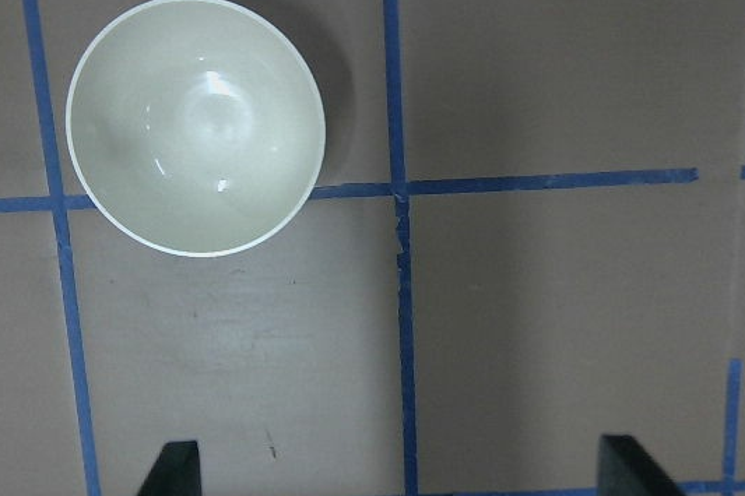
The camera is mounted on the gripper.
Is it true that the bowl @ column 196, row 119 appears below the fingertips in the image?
No.
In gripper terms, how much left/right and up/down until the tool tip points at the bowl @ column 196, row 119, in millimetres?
Slide 116 mm to the left and 93 mm up.
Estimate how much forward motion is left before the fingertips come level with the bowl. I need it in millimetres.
295 mm in the pointing direction.
